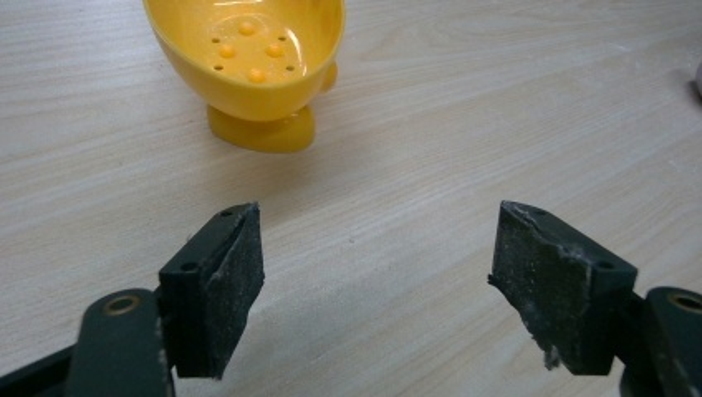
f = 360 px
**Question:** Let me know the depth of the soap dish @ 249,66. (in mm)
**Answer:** I'd say 165 mm.

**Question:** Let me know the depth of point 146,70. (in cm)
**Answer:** Roughly 18.2 cm from the viewpoint.

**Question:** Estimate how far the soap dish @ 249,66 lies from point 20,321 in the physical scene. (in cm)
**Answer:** Around 12.6 cm, point to point.

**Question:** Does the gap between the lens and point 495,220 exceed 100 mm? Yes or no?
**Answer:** yes

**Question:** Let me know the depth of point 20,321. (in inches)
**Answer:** 4.4 in.

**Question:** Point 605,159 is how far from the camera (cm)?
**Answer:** About 21.1 cm from the camera.

